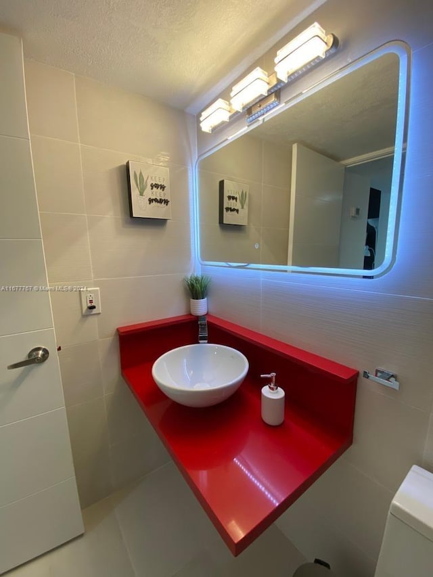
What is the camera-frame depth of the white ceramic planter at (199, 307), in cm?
144.8
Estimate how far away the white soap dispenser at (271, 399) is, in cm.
89.1
